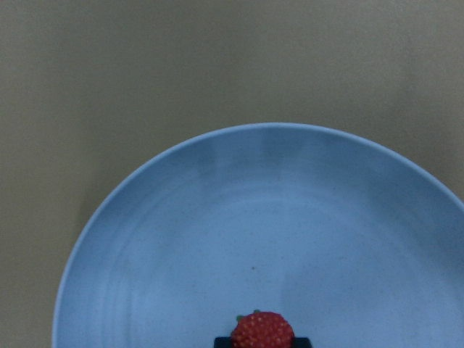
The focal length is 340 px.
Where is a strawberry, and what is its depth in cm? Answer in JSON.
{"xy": [259, 329], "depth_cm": 15.1}
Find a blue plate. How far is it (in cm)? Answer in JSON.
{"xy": [309, 224], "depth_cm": 18.0}
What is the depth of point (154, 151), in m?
0.197
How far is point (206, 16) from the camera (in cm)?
19.4
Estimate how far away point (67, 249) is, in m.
0.205
